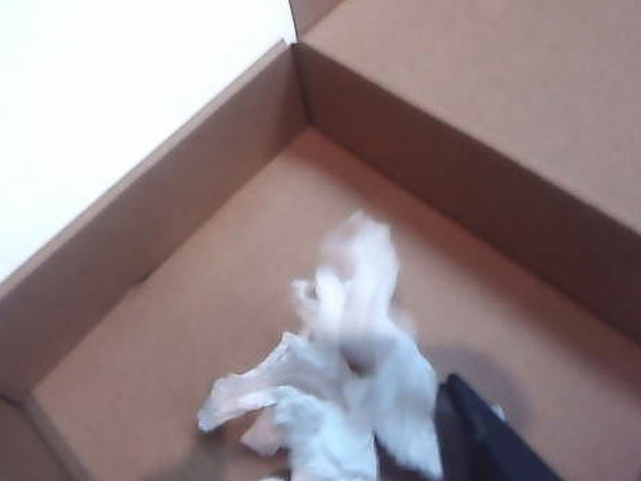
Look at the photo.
Would the gripper have to move left or right to meet the box seen at (485,88)? Tell me briefly.
Confirmed: right.
Would the hand remain short of the box seen at (485,88) following a 11 centimeters forward move along its axis?
yep
